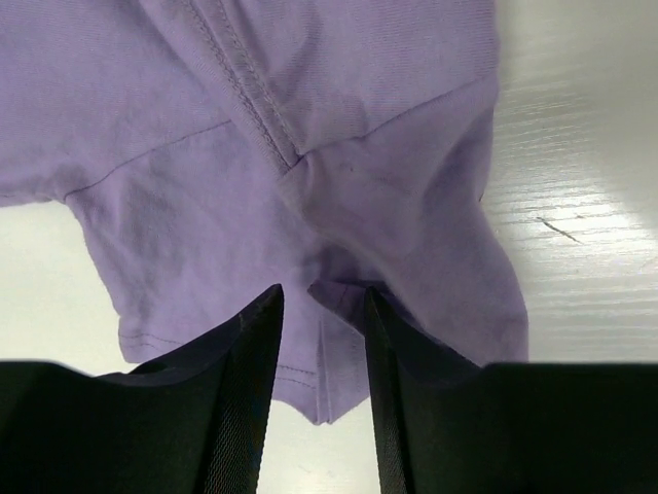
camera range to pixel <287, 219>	0.147 m.
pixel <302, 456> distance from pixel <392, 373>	0.167 m.
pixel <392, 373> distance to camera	0.080 m.
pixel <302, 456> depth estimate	0.218 m.
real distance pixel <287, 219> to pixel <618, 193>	0.114 m.
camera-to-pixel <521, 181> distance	0.137 m.
